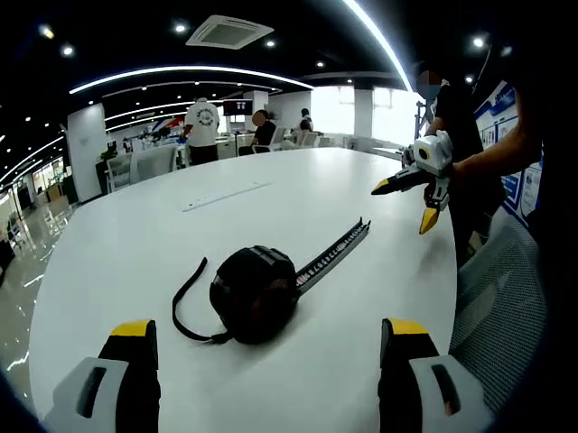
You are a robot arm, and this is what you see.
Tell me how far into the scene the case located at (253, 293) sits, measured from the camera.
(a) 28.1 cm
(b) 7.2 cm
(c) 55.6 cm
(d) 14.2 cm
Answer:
d
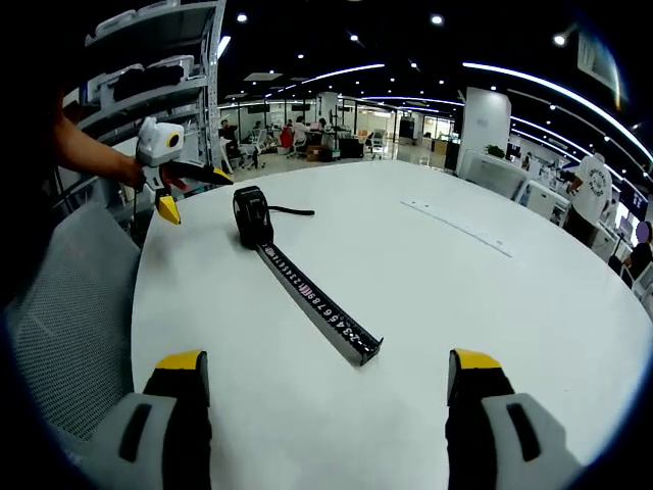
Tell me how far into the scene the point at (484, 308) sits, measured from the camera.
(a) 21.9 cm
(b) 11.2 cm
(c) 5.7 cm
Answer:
a
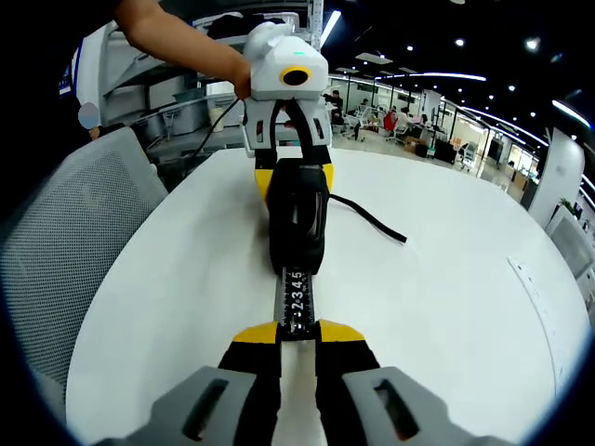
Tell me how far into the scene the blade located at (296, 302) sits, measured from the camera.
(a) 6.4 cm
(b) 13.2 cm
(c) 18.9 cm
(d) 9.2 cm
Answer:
b
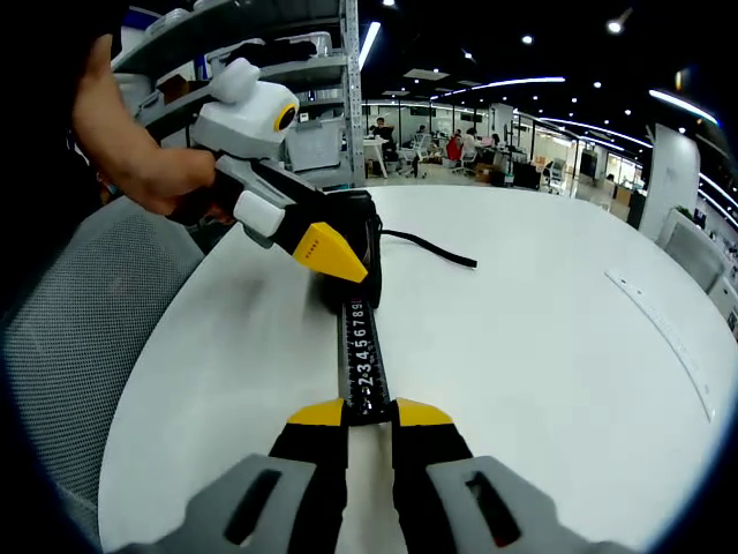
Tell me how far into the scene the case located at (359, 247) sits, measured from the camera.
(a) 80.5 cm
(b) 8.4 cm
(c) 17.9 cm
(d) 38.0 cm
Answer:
c
